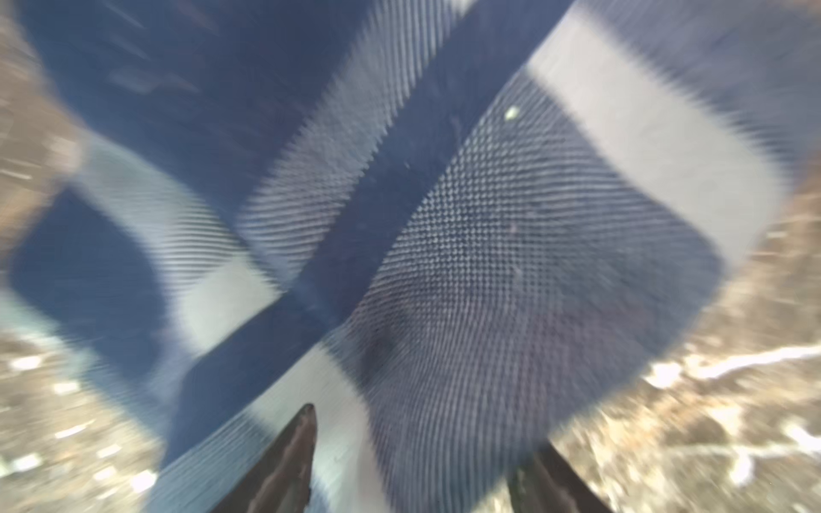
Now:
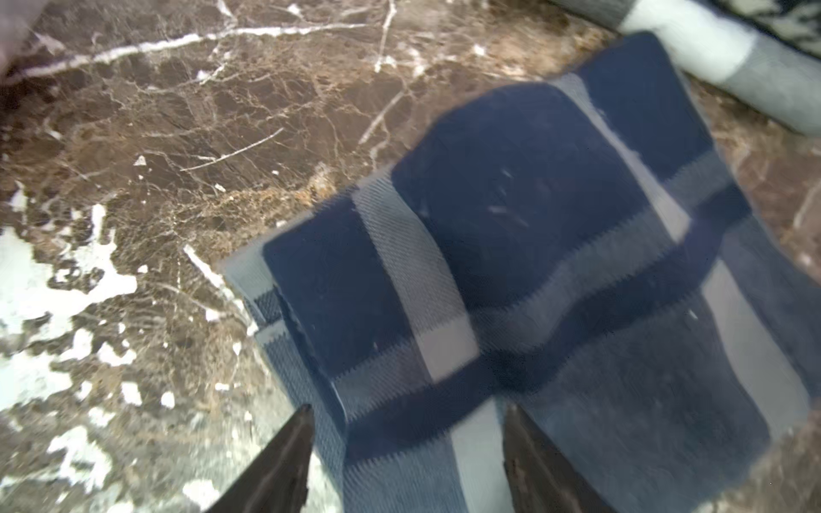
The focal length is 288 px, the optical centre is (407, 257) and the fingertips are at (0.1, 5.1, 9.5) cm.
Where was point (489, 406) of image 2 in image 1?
[317, 358]
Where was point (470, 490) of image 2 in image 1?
[327, 472]
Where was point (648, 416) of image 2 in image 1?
[512, 297]
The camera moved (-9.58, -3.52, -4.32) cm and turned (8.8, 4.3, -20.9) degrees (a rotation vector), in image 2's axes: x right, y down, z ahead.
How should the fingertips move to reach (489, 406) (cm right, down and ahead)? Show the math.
Same point in image 1: (317, 358)
Lens distortion: small
With the camera's turn undone = (317, 358) rotated by (-8.8, -4.3, 20.9) degrees = (245, 366)
Shift in x = 245 - 489 = -244 px
Pixels from centre = 245 - 407 = -162 px
Depth = (focal length · move right - pixels from centre · move ahead) / shift = (288 · (-9.58) - (-162) · (-4.32)) / (-244) = (-2759.04 - 699.84) / (-244) = -3458.88 / (-244) = 14.2 cm
Right of the camera ≈ 4.1 cm
Down from the camera ≈ 6.9 cm
Offset = (right, down, depth) - fingertips = (4.1, 6.9, 14.2) - (0.1, 5.1, 9.5) = (4.0, 1.8, 4.7) cm
Between the fingers? no
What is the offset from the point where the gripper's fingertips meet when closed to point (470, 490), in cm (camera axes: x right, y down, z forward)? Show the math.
Same point in image 1: (327, 472)
Lens distortion: small
With the camera's turn undone = (327, 472) rotated by (-8.8, -4.3, 20.9) degrees = (197, 502)
Shift in x = 197 - 470 = -273 px
Pixels from centre = 197 - 407 = -210 px
Depth = (focal length · move right - pixels from centre · move ahead) / shift = (288 · (-9.58) - (-210) · (-4.32)) / (-273) = (-2759.04 - 907.2) / (-273) = -3666.24 / (-273) = 13.4 cm
Right of the camera ≈ 2.9 cm
Down from the camera ≈ 10.2 cm
Offset = (right, down, depth) - fingertips = (2.9, 10.2, 13.4) - (0.1, 5.1, 9.5) = (2.8, 5.1, 3.9) cm
Between the fingers? no
